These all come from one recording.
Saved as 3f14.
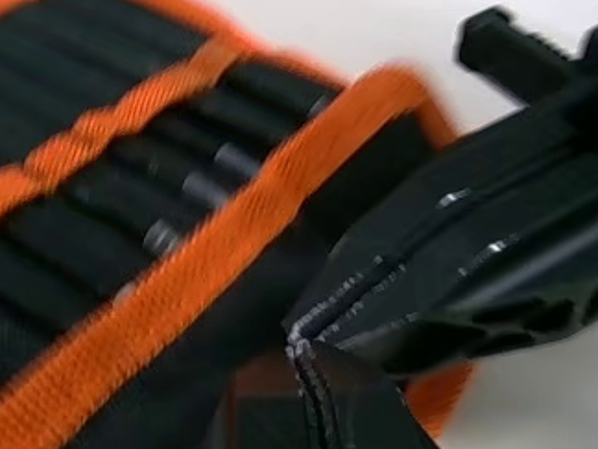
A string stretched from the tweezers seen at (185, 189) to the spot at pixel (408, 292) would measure 67 mm.
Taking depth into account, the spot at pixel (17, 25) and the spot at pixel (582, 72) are 149 mm apart.
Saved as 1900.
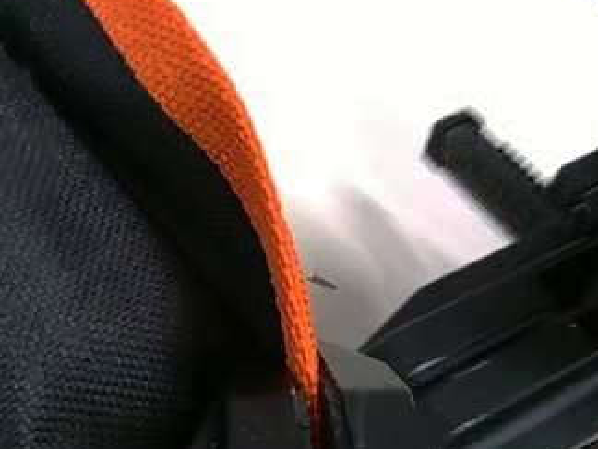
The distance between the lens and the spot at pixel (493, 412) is 101 mm.
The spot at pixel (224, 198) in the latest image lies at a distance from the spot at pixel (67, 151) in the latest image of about 22 mm.
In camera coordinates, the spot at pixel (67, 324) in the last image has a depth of 83 mm.
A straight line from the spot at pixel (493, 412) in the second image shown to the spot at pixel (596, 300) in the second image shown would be 28 mm long.
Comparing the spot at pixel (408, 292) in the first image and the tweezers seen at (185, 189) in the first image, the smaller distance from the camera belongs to the spot at pixel (408, 292) in the first image.
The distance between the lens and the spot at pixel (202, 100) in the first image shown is 178 mm.
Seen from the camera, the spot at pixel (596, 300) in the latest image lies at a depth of 116 mm.
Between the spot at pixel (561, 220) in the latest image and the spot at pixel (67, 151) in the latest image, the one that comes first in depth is the spot at pixel (67, 151) in the latest image.
